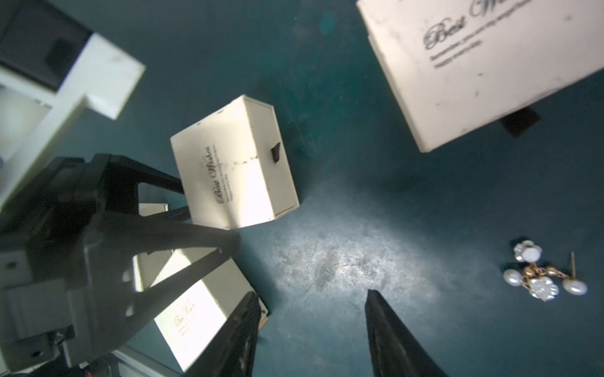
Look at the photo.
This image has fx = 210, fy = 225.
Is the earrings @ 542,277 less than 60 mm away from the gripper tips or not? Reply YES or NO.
NO
